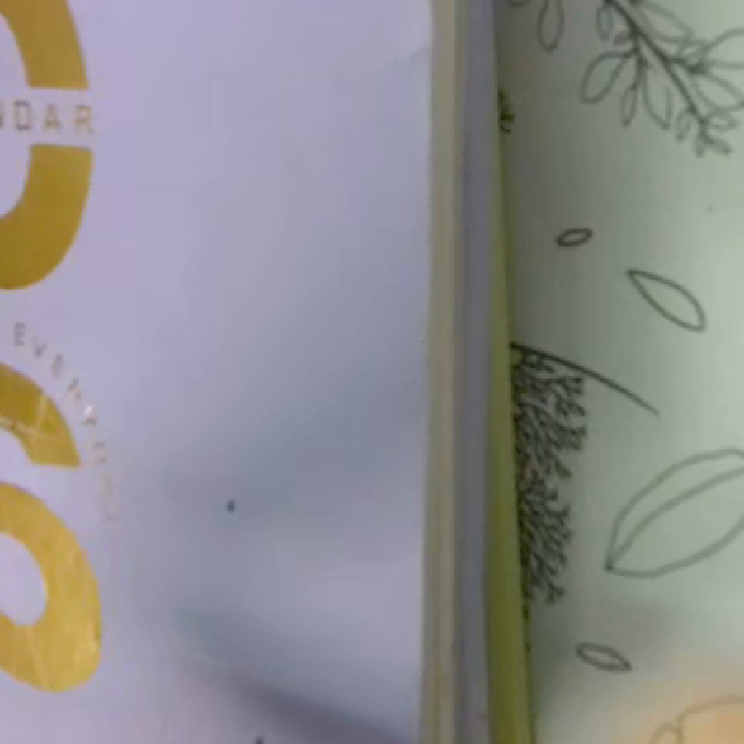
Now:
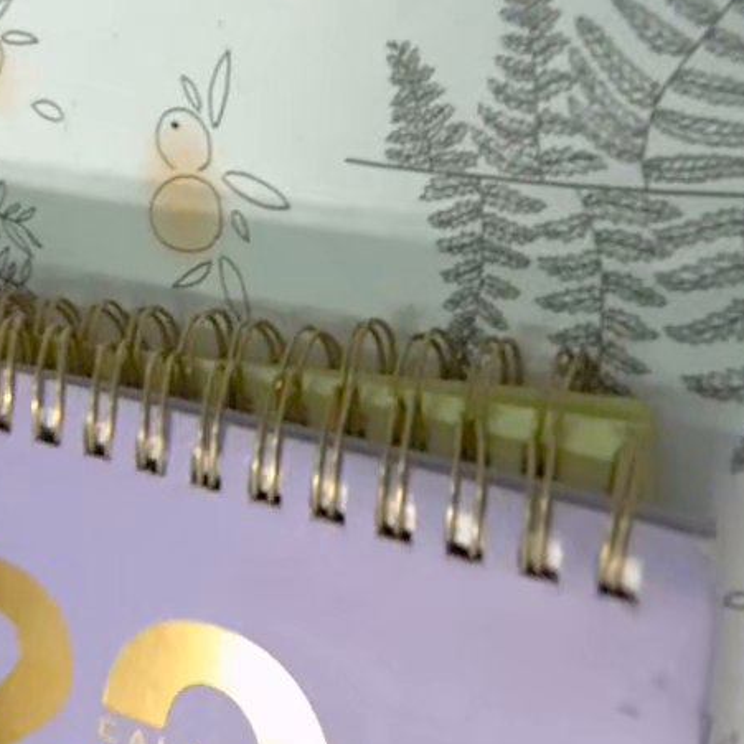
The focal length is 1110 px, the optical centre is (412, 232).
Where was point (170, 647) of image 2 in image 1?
moved
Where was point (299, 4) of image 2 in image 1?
out of view
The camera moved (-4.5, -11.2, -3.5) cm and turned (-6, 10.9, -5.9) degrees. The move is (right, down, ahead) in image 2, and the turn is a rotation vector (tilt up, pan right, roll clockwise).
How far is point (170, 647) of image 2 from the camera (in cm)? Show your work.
In image 1: it moved, so can't triangulate
Depth by eye ≈ 13.1 cm
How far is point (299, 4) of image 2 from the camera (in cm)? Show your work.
In image 1: out of view, so can't triangulate
Depth by eye ≈ 15.0 cm
